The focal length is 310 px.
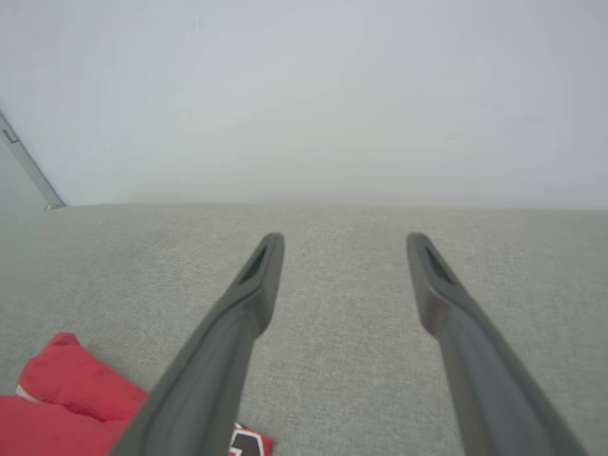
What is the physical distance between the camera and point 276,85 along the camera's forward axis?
552 millimetres

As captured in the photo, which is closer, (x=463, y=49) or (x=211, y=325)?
(x=211, y=325)

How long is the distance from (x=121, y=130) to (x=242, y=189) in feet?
1.015

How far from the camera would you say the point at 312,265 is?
1.098ft

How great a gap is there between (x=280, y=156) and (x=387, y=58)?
10.71 inches

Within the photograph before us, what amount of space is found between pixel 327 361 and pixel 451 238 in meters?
0.202

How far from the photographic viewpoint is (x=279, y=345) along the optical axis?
0.258m

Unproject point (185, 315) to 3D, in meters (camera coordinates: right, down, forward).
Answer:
(-0.112, 0.083, 0.309)

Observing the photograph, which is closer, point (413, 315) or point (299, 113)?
point (413, 315)

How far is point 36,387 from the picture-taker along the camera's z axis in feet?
0.801

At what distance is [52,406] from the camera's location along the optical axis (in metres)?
0.218

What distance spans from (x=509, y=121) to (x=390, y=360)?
1.446ft

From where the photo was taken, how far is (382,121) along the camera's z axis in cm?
52.4

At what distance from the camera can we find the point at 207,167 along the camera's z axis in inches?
28.34

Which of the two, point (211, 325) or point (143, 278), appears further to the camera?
point (143, 278)

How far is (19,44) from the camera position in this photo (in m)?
0.695

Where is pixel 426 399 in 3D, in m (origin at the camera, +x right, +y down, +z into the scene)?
(0.082, 0.116, 0.199)
